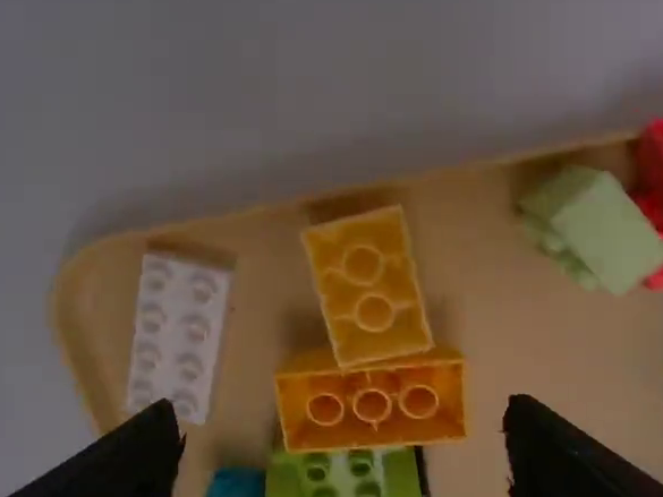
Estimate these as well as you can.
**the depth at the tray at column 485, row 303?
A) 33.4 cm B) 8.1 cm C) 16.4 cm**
C)

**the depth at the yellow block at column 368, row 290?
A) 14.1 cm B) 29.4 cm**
A)

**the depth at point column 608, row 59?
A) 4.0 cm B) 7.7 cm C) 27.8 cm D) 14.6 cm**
D)

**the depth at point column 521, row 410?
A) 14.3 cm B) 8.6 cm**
B)

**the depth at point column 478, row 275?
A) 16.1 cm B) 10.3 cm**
A)

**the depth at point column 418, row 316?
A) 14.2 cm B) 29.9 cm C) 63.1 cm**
A)

